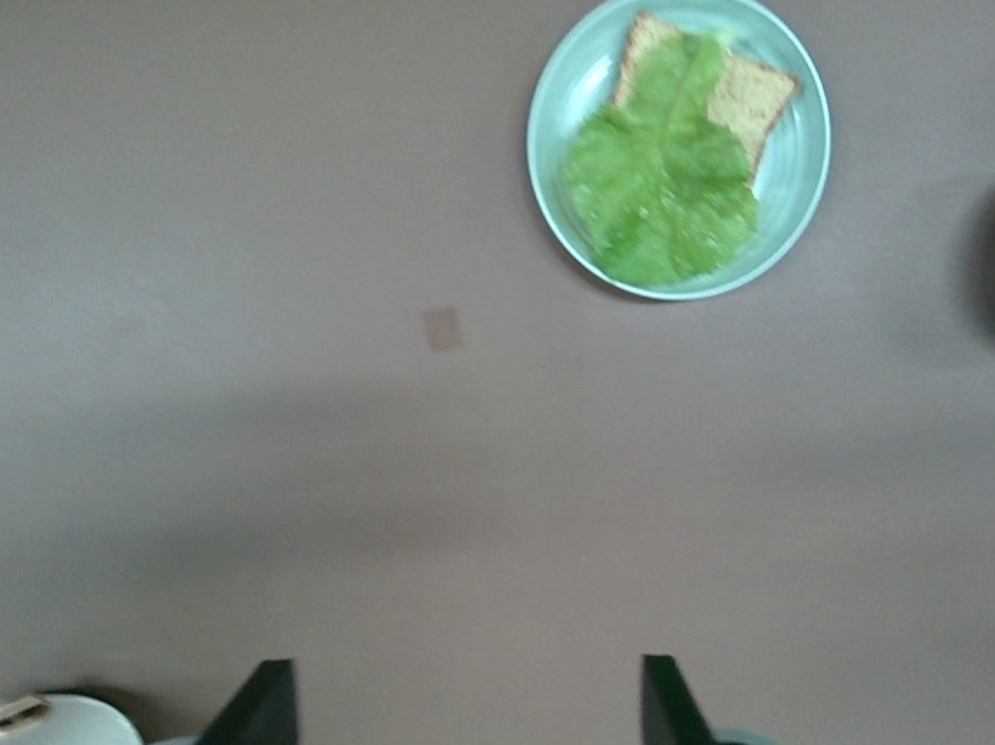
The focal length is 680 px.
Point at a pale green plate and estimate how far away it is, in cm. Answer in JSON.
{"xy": [803, 187], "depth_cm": 45.6}
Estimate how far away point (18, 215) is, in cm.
47.0
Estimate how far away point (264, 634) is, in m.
0.522
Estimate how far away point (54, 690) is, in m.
0.530
